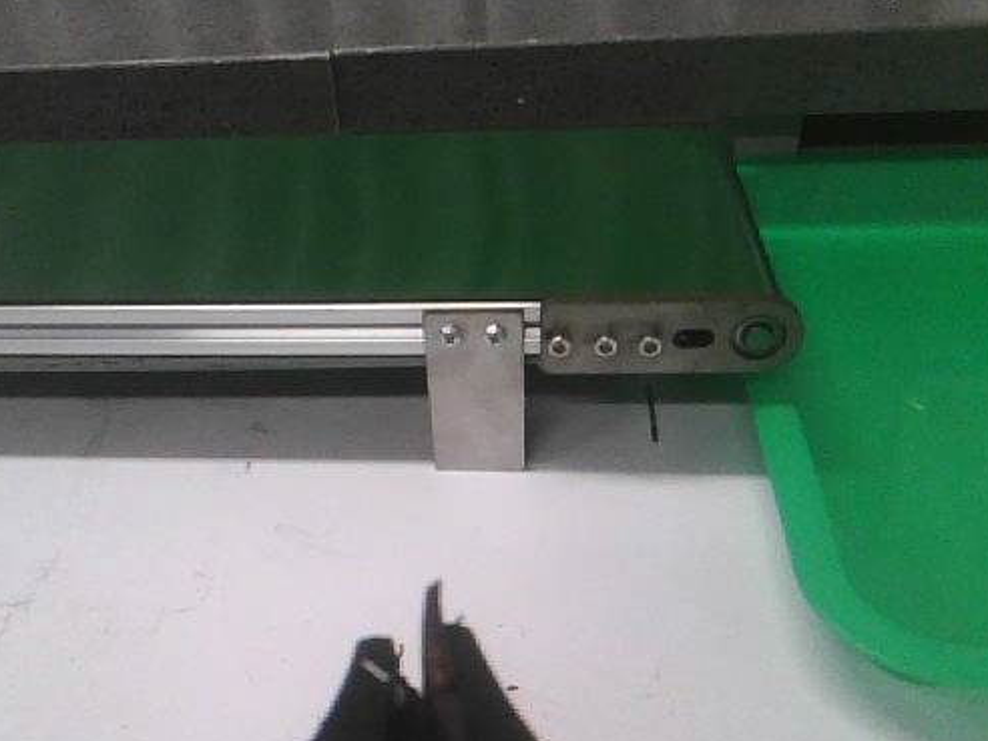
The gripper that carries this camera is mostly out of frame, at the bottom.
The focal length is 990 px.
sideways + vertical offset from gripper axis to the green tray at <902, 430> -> Right by 177 mm, down by 53 mm.
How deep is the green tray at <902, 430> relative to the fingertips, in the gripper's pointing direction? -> About 242 mm.
